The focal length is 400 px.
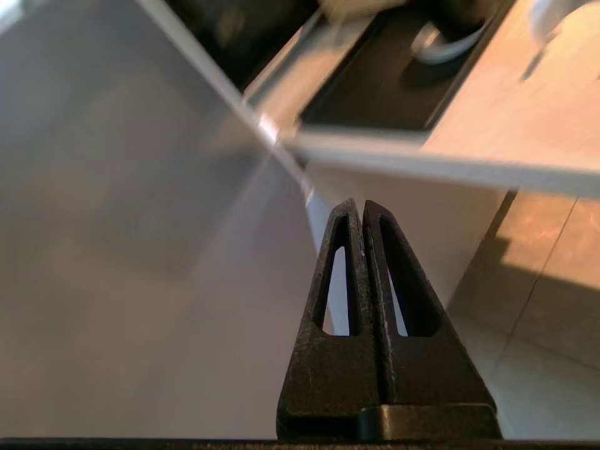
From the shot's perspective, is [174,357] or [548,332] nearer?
[174,357]

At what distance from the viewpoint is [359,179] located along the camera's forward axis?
0.76 meters

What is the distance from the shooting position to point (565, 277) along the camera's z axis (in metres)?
1.13

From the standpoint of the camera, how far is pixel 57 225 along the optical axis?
0.51m

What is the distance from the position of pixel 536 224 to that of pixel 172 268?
46.69 inches

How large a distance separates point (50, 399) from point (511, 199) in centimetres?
140.1

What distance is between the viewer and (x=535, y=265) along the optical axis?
1.21 meters

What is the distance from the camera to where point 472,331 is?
3.924 ft

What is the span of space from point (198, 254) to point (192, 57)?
28.3 cm

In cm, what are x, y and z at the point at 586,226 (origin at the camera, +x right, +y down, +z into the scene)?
(89.5, 0.5, 119.0)

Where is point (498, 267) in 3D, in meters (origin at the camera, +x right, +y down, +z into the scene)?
(0.647, 0.140, 1.268)

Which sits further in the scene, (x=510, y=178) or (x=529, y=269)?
(x=529, y=269)

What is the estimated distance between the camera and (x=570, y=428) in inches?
36.04

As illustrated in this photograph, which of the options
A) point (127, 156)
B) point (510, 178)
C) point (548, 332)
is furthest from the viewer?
point (548, 332)

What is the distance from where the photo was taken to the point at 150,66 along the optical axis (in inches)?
21.07

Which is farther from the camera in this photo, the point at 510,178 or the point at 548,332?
the point at 548,332

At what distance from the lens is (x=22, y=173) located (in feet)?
1.57

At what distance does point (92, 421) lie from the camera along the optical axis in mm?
568

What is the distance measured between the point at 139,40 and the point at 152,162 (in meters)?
0.15

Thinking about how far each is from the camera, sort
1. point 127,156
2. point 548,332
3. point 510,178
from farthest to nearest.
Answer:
point 548,332 → point 127,156 → point 510,178

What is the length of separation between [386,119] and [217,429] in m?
0.56

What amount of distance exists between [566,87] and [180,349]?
61.1 cm

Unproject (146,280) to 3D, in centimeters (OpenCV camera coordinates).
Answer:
(-22.0, 7.9, 59.0)
